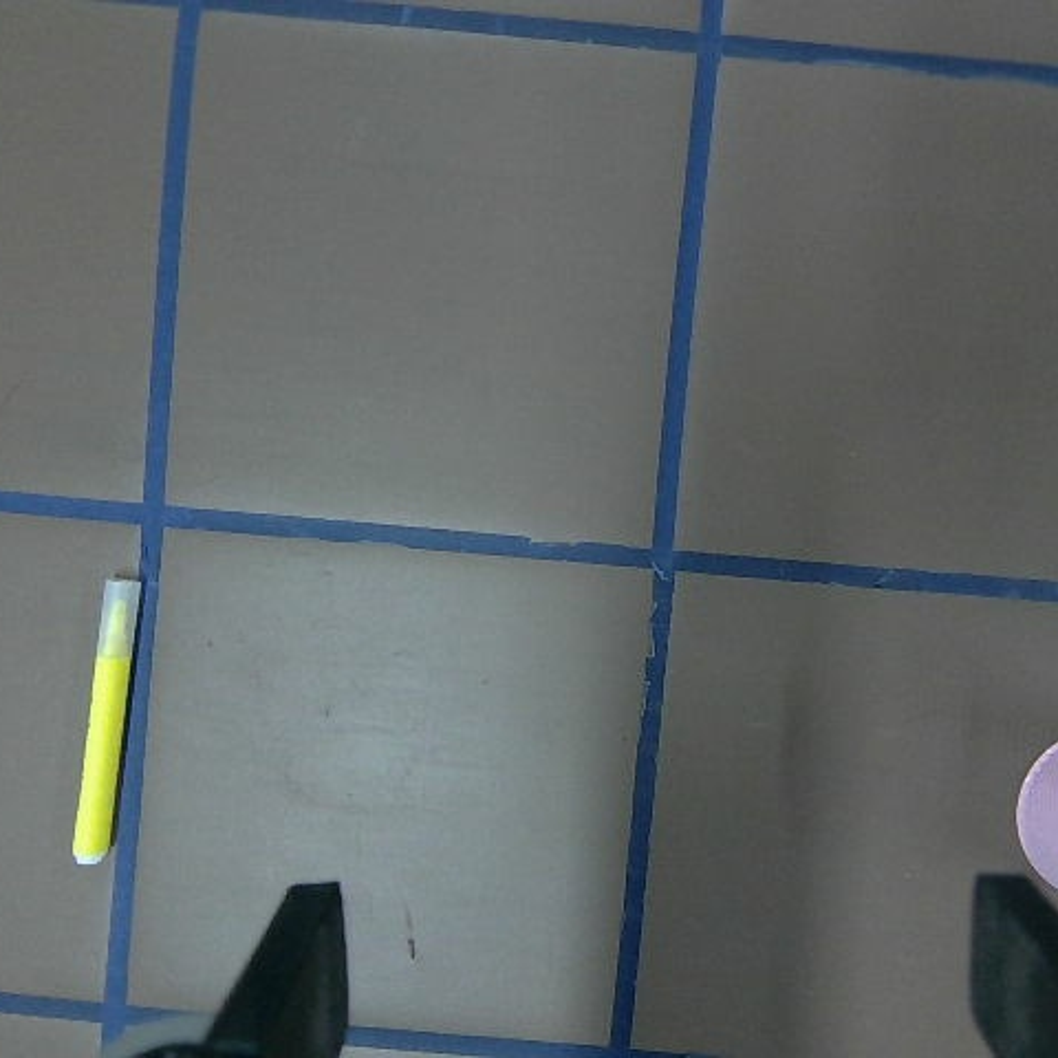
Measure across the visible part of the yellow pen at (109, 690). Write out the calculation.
Physical span ≈ 13.4 cm
Endpoints: (91, 863), (122, 579)
Apparent span = √((122 - 91)² + (863 - 579)²) = 286 px
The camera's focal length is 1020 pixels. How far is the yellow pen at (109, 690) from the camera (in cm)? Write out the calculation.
Depth = focal length × physical span / apparent span = 1020 × 13.4 / 286 = 47.8 cm
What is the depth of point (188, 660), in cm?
47.8
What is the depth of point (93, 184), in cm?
47.0
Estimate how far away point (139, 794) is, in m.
0.480
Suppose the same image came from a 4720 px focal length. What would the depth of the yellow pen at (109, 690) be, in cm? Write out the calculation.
Depth = focal length × physical span / apparent span = 4720 × 13.4 / 286 = 221.1 cm
